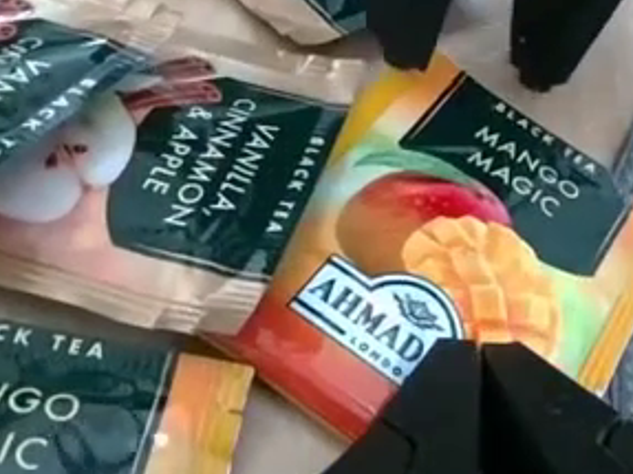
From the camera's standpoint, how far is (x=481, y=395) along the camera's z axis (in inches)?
3.41

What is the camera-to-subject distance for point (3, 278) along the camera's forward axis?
110mm

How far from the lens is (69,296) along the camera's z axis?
108 mm

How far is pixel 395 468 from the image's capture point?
0.212ft

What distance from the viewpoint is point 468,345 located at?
9.7 cm

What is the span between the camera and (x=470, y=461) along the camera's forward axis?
0.07m
